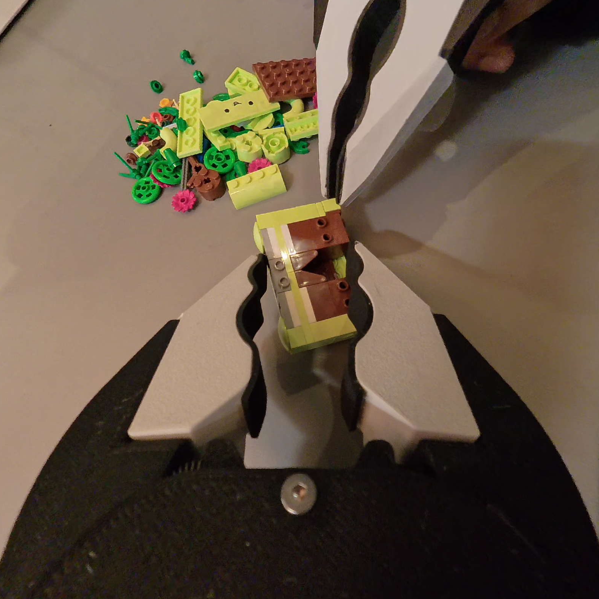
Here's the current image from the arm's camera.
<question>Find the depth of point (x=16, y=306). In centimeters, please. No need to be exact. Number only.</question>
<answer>19</answer>
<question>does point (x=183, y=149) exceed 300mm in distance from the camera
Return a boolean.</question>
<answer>False</answer>
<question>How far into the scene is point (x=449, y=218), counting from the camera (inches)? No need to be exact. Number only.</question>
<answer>6</answer>
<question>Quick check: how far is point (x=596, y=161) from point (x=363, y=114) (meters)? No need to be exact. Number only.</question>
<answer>0.14</answer>
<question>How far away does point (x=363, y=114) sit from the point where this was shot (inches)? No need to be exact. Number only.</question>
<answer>5</answer>
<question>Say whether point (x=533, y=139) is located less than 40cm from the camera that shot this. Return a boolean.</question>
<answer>True</answer>
